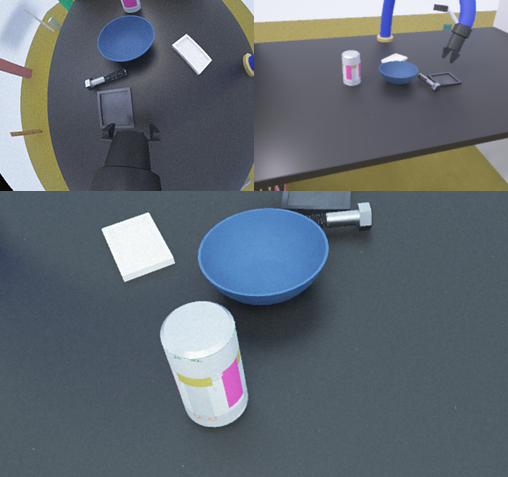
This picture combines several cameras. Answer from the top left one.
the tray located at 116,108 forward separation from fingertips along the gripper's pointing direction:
0.07 metres
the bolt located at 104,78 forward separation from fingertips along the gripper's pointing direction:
0.08 metres
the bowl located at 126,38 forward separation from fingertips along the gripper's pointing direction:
0.15 metres
